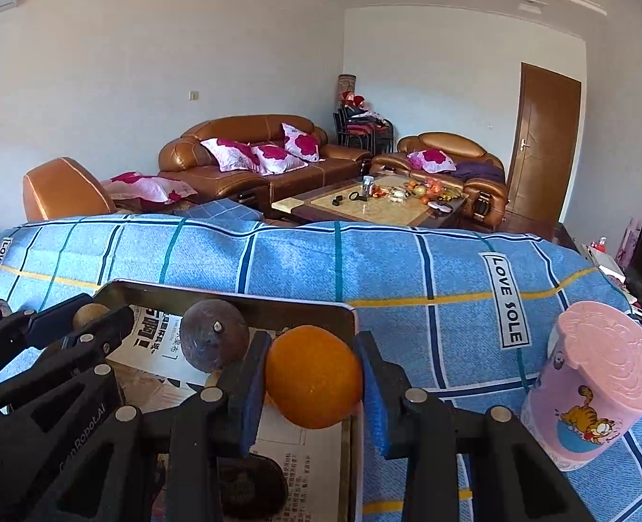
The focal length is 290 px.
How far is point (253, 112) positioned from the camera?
279.8 centimetres

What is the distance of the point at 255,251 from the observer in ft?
0.816

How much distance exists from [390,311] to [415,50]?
435.9cm

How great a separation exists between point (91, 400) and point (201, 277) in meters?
0.178

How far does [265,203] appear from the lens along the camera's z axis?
6.808ft

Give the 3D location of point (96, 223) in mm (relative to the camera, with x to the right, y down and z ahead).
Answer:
(-257, -44, 260)

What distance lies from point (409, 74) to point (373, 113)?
2.814 feet

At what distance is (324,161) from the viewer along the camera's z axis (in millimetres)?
2863

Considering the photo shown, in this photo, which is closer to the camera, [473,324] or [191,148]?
[473,324]

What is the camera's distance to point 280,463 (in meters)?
0.134

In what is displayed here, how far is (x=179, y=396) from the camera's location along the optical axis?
0.164 metres

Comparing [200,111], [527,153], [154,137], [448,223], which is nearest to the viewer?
[448,223]

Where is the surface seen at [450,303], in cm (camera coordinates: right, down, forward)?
(11.0, 3.6, 22.7)

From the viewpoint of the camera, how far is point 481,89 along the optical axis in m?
2.937

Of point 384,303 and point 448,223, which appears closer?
point 384,303

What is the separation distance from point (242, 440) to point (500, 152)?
4188mm

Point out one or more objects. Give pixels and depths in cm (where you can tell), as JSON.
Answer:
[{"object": "pink cup", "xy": [600, 387]}, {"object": "orange", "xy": [314, 375], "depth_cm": 9.0}]

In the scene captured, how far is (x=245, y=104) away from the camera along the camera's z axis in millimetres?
2679
